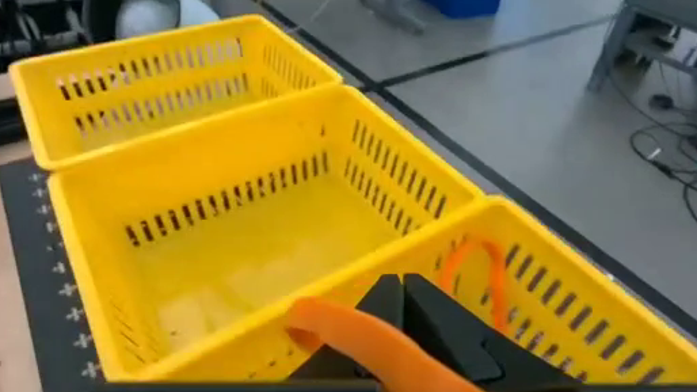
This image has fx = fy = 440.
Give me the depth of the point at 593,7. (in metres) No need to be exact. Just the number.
3.36
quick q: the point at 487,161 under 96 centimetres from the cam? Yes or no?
no
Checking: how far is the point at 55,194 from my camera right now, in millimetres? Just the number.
176
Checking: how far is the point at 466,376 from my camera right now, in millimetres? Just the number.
59
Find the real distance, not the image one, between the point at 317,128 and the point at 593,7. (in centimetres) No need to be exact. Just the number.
390
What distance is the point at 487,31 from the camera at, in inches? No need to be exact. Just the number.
116
